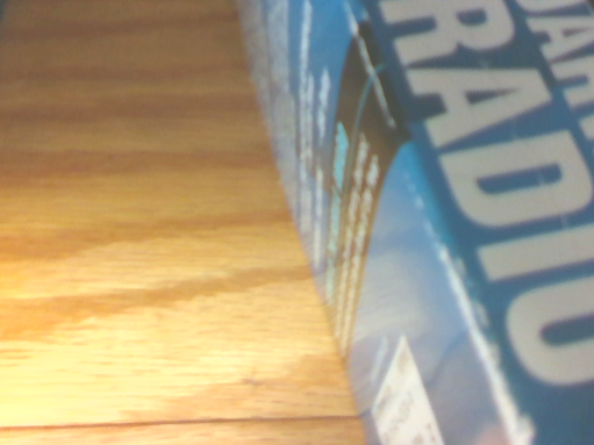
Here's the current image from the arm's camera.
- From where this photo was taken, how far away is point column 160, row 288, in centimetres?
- 16.6 centimetres from the camera.
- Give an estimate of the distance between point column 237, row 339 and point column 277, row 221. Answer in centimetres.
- Best guess: 3.2 centimetres.
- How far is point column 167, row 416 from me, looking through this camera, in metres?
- 0.154 metres or so.
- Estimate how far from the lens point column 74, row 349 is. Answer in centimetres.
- I'd say 15.7 centimetres.
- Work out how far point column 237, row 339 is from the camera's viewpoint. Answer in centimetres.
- Depth: 16.3 centimetres.
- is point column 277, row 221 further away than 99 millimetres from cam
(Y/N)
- Y.
